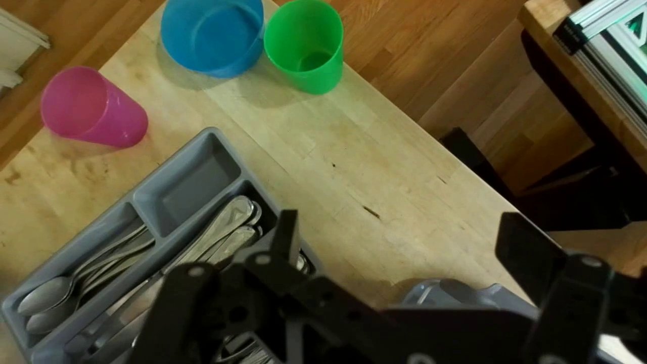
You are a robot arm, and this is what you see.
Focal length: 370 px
If the arm slides the magenta cup seen at (x=91, y=112) to the left in the image, does that move it away from or toward the blue cup seen at (x=212, y=28)? -> Away from.
If this picture were rotated 90 degrees counterclockwise, which of the green cup seen at (x=304, y=32) or the magenta cup seen at (x=91, y=112) would be further left? -> The green cup.
If the image is turned a quarter turn clockwise, does the green cup seen at (x=304, y=32) end up lower or higher than the magenta cup seen at (x=91, y=112)? -> Lower.
Which side of the frame should the arm head for if it wants to avoid the blue cup seen at (x=212, y=28): left or right? -> Right.
Going from the top of the image toward the bottom, which do you get to later: the green cup seen at (x=304, y=32) or the magenta cup seen at (x=91, y=112)? -> The magenta cup.
